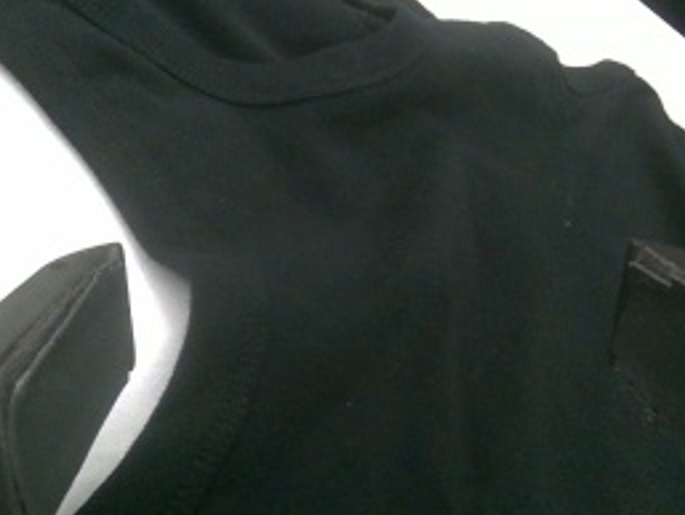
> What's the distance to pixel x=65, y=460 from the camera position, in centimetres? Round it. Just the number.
8
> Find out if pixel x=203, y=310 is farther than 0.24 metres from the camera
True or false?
False.
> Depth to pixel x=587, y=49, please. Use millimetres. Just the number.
347
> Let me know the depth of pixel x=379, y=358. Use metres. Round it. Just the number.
0.16
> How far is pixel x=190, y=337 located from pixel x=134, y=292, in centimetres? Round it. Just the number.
2
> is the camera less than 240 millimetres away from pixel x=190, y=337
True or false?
True.
